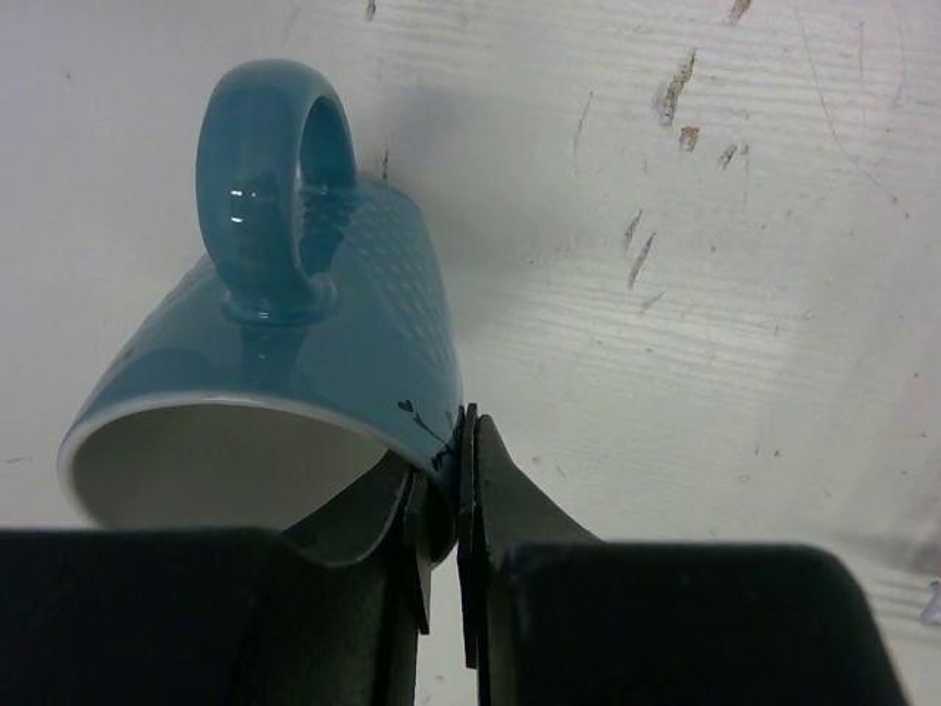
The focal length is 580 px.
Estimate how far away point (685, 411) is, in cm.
21.9
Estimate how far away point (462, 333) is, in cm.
21.3
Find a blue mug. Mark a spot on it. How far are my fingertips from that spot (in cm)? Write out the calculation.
Where the fingertips would meet: at (447, 452), depth ≈ 14.8 cm
Blue mug: at (296, 361), depth ≈ 10.5 cm
Ahead = object depth - fingertip depth = 10.5 - 14.8 = -4.3 cm
Right of the fingertips ≈ -2.6 cm
Down from the fingertips ≈ -2.4 cm
Distance = √(ahead² + right² + down²) = √((-4.3)² + (-2.6)² + (-2.4)²) = 5.6 cm
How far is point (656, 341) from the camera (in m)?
0.207
